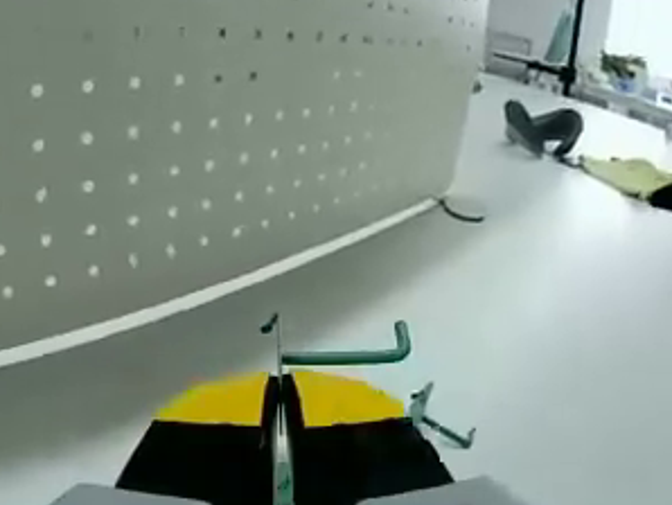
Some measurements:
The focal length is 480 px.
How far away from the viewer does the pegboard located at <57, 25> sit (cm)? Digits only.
16.3

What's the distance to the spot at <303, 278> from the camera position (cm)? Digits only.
36.8

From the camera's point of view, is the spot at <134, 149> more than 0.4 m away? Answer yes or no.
no

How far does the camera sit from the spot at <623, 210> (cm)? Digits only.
63.0

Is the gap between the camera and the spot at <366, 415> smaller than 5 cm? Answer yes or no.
no

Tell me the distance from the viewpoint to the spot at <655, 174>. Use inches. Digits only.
31.1

